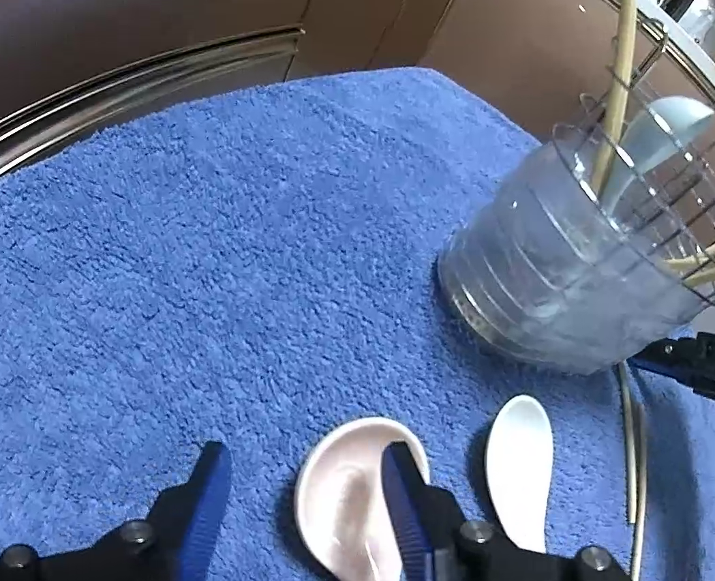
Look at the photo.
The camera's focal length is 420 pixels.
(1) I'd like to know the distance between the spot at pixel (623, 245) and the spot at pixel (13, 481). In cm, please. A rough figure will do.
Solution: ~21 cm
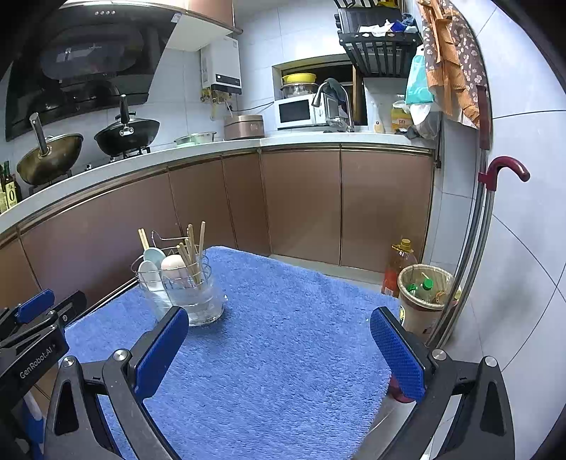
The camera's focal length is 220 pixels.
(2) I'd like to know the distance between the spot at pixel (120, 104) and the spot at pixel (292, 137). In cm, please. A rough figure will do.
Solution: ~82 cm
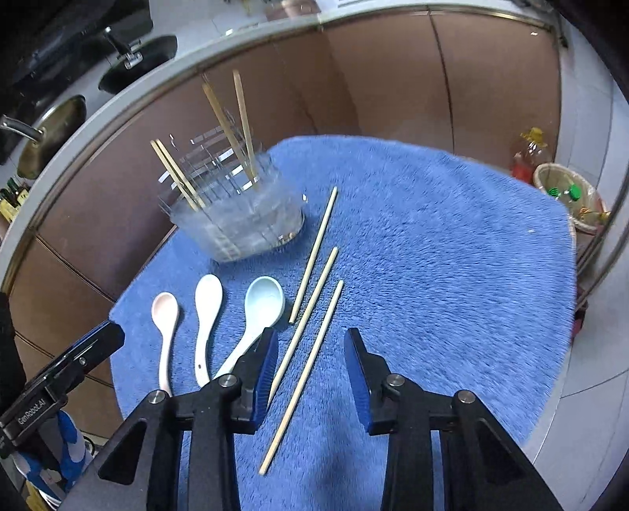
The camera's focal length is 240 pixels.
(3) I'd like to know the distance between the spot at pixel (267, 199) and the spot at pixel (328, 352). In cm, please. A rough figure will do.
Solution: ~16 cm
